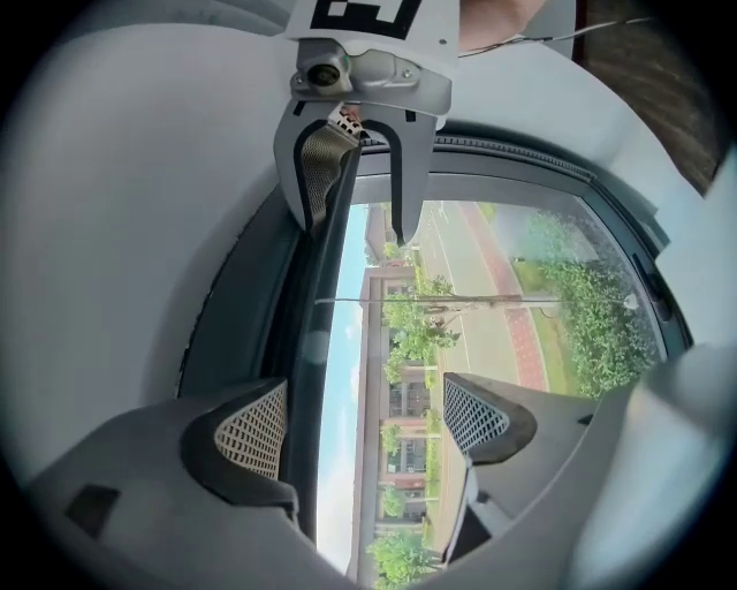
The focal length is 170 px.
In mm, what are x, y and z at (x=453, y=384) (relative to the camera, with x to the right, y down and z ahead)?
(54, 57, 97)

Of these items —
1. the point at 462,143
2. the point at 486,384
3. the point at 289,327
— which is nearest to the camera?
the point at 486,384

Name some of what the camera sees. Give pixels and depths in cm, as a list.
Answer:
- bar (311,369): 10.8 cm

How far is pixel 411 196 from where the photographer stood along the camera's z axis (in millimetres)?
103

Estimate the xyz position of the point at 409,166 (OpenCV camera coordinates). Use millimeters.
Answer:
(26, -79, 92)

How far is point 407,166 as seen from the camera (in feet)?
0.303

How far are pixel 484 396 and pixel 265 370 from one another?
0.419 ft

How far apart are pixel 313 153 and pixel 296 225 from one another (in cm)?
5.9

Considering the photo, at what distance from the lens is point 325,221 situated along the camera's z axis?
0.474ft

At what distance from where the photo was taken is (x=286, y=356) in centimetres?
10.7

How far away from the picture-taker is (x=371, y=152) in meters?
0.314

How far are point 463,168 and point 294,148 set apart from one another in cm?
39.5

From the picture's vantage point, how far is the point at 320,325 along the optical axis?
0.120 m

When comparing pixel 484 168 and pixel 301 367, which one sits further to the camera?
pixel 484 168

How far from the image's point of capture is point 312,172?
11.6 cm

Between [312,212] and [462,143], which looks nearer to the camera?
[312,212]

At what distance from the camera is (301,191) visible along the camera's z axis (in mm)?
115

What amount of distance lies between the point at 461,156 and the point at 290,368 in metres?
0.481
